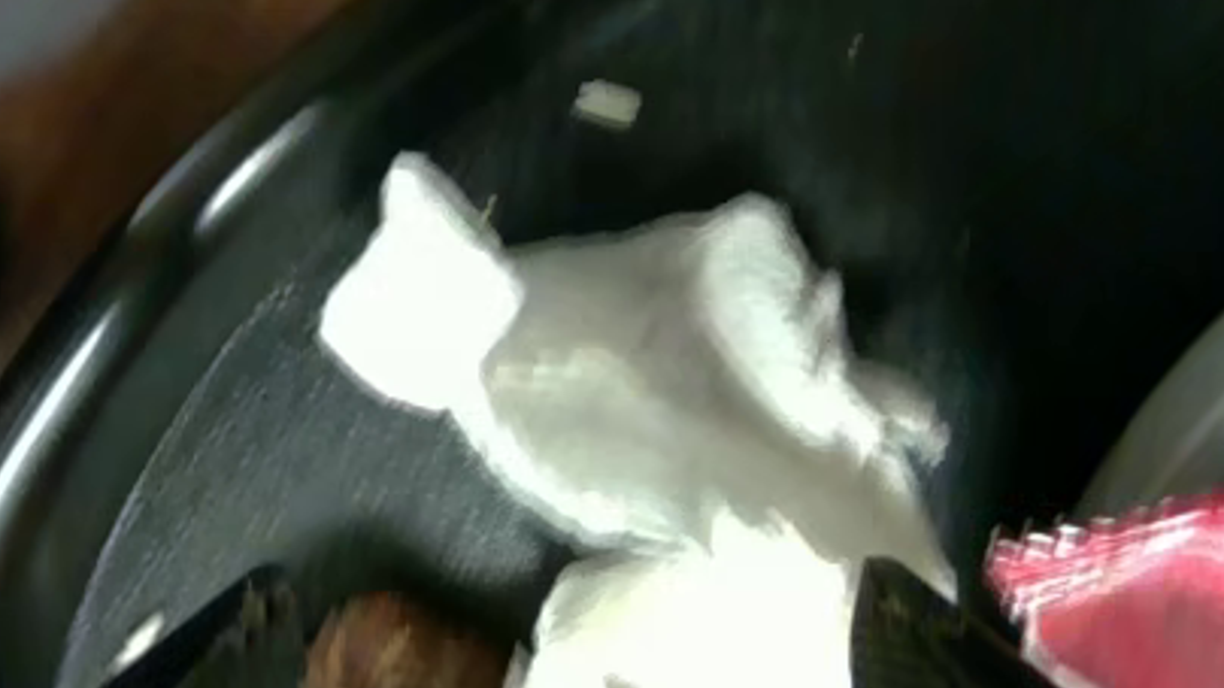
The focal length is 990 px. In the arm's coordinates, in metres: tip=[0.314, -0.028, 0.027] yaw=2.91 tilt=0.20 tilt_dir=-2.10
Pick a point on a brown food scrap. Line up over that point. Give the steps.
Brown food scrap: pixel (395, 674)
Spot straight below the gripper: (559, 453)
Offset right in the image ≈ -0.022 m
Offset up in the image ≈ -0.025 m
Image right, in the arm's axes = (cos(yaw), sin(yaw)) = (cos(2.91), sin(2.91)) = (-0.973, 0.230)
Image up, in the arm's axes = (-sin(yaw), cos(yaw)) = (-0.230, -0.973)
Move = offset right · image right + offset up · image up = -0.022 · (-0.973, 0.230) + (-0.025) · (-0.230, -0.973) = (0.027, 0.019) m
Target = tip + move = (0.314, -0.028) + (0.027, 0.019) = (0.341, -0.009) m
Distance to move = √(0.027² + 0.019²) = 0.033 m
Lined up before the move (within 0.02 m)? 0.033 ≥ 0.02, so no
